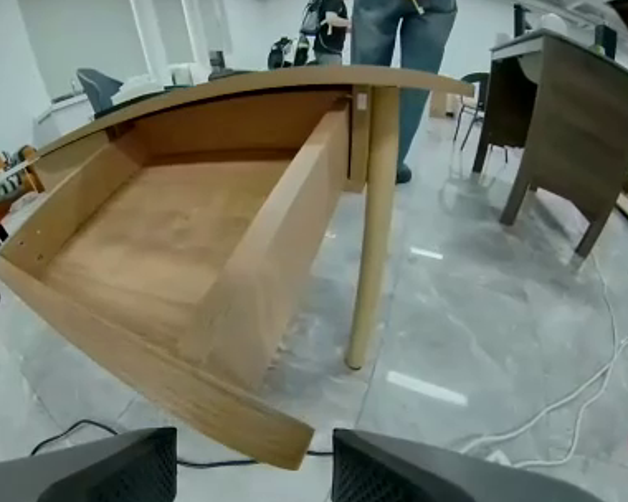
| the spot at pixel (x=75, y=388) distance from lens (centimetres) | 32 |
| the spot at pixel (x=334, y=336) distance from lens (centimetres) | 51 |
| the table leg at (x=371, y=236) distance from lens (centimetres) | 34 |
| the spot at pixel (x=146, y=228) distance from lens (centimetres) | 24 |
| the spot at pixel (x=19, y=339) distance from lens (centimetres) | 39 |
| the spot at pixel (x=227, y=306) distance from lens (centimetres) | 10 |
